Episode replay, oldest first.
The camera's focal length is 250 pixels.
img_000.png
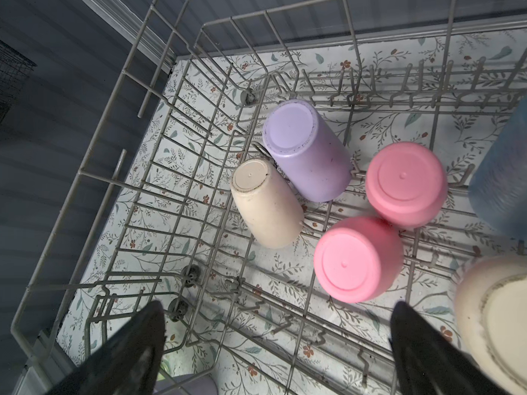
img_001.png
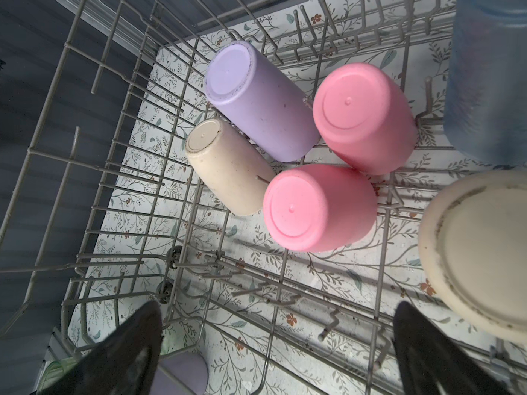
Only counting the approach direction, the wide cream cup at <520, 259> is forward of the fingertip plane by 3.0 centimetres.
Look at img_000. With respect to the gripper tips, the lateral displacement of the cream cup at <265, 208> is 1.1 centimetres left.
